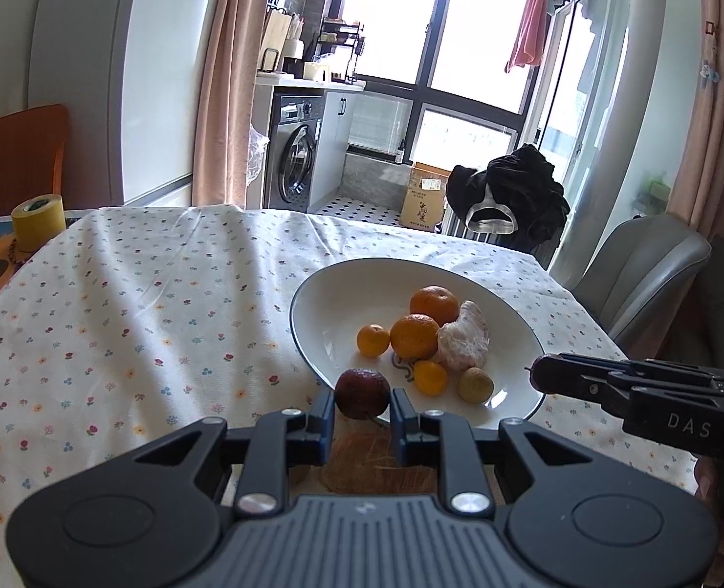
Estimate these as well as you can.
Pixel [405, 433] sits 10 centimetres from the camera.
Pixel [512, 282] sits 45 centimetres from the camera.
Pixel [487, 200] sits 118 centimetres from the camera.
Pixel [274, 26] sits 128 centimetres from the camera.
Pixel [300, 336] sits 24 centimetres from the camera.
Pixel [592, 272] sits 112 centimetres from the camera.
